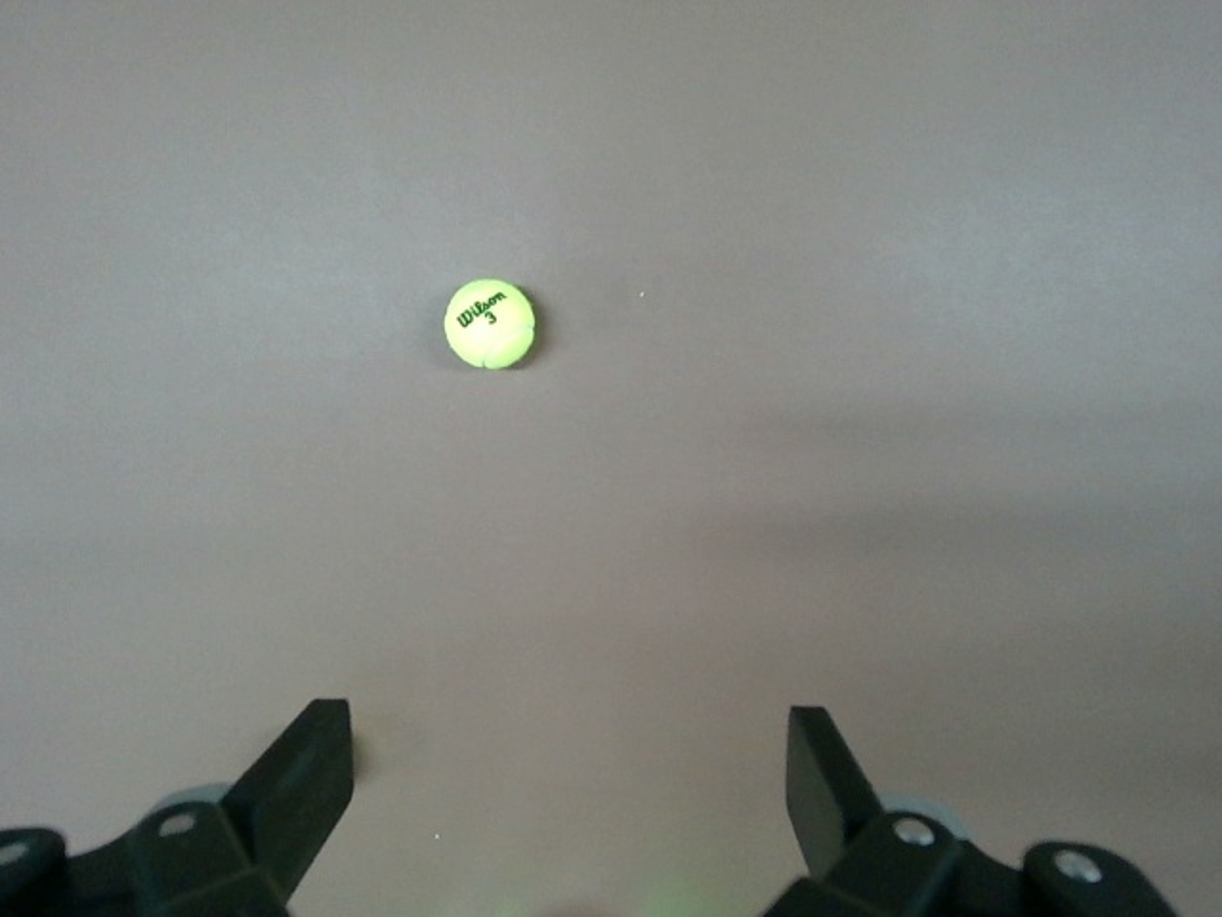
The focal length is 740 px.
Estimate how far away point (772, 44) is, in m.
0.574
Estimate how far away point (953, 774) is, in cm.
67.3
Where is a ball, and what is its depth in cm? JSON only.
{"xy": [489, 316], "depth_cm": 55.0}
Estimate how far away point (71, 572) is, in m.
0.648
